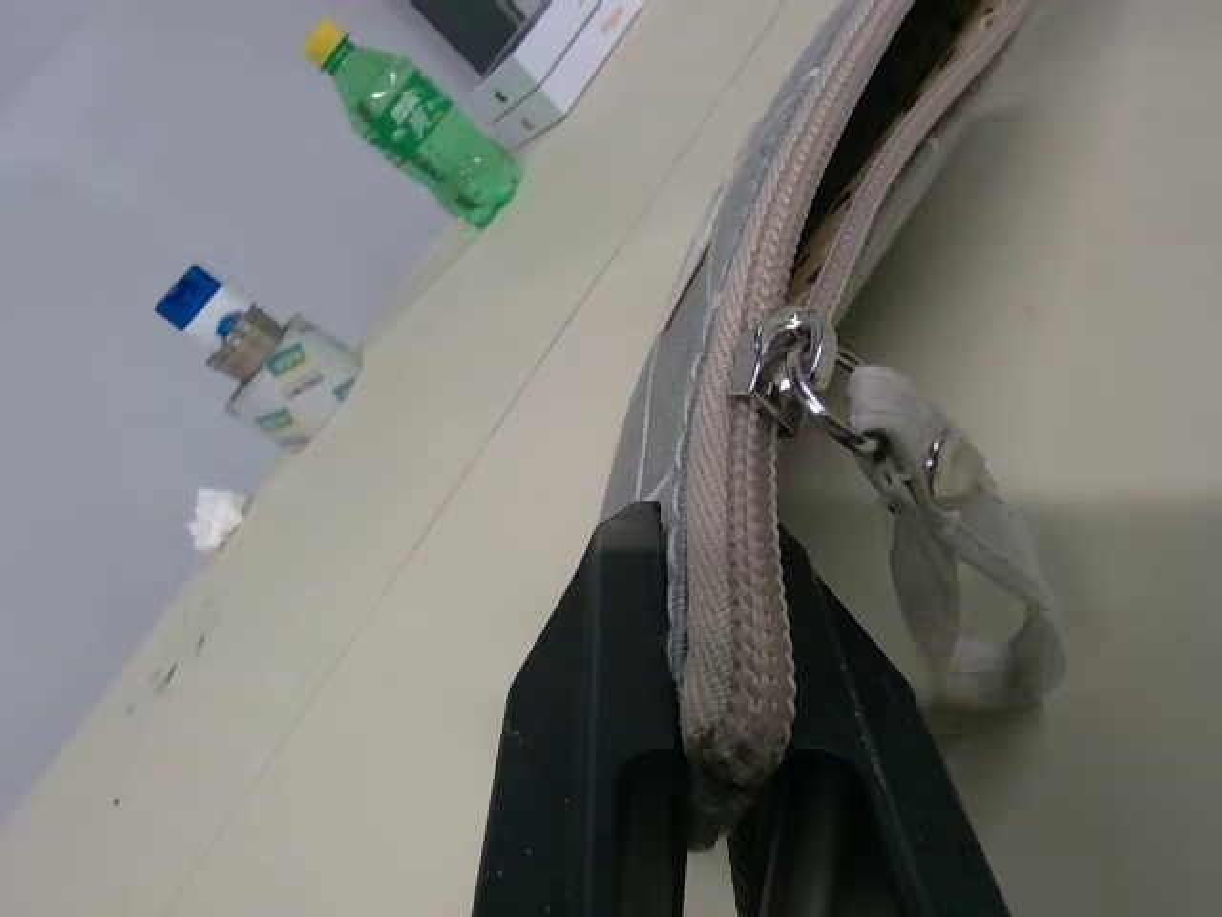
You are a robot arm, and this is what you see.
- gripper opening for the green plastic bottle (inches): 2.2
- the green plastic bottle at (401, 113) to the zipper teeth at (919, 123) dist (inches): 18.0
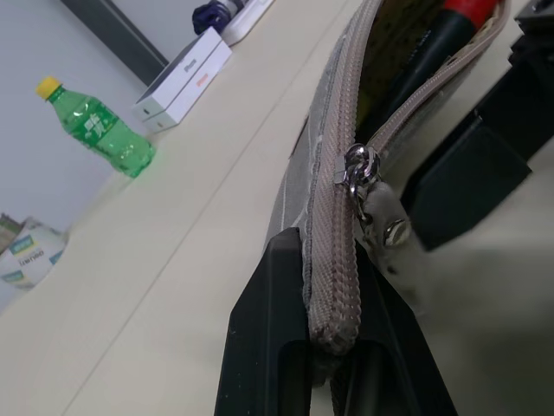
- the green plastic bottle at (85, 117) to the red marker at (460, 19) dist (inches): 17.8
